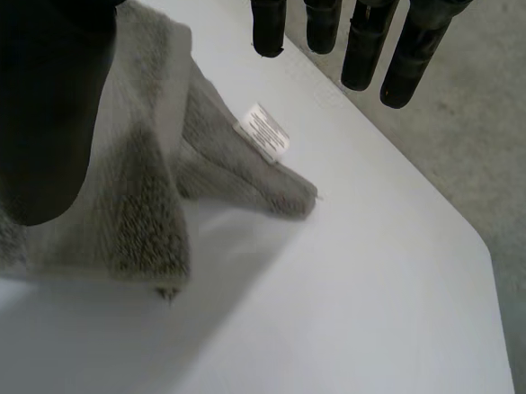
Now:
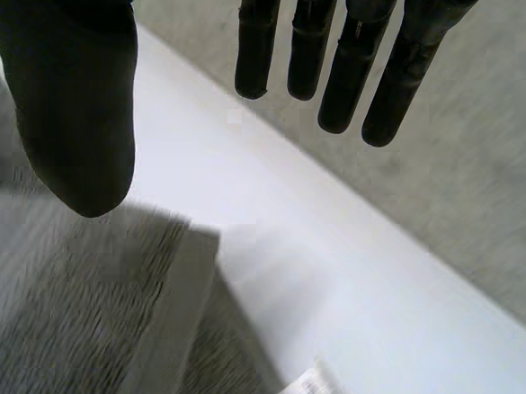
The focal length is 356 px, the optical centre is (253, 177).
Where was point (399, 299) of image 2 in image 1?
[330, 129]
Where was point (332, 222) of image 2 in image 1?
[289, 75]
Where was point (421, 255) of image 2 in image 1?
[358, 116]
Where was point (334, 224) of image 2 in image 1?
[291, 76]
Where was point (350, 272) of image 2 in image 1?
[296, 104]
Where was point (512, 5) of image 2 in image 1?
out of view
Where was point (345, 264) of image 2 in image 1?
[293, 99]
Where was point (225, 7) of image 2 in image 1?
out of view
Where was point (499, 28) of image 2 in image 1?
out of view
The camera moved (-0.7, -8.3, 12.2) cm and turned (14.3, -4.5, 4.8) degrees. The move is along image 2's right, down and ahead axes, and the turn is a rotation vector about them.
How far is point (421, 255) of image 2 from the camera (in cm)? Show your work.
In image 1: (358, 116)
Lens distortion: small
Corrected for the turn = (358, 116) rotated by (-14.3, 4.5, -4.8) degrees = (386, 195)
Shift in y = 195 − 255 = -60 px
Pixels from centre = 195 − 177 = 18 px
Depth = (focal length × move down − pixels from centre × move ahead) ÷ shift = (356 × (-8.3) − 18 × 12.2) ÷ (-60) = (-2954.8 − 219.6) ÷ (-60) = -3174.4 ÷ (-60) = 52.9 cm
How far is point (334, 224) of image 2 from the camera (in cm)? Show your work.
In image 1: (291, 76)
Lens distortion: small
Corrected for the turn = (291, 76) rotated by (-14.3, 4.5, -4.8) degrees = (313, 163)
Shift in y = 163 − 224 = -61 px
Pixels from centre = 163 − 177 = -14 px
Depth = (focal length × move down − pixels from centre × move ahead) ÷ shift = (356 × (-8.3) − (-14) × 12.2) ÷ (-61) = (-2954.8 − (-170.8)) ÷ (-61) = -2784 ÷ (-61) = 45.6 cm
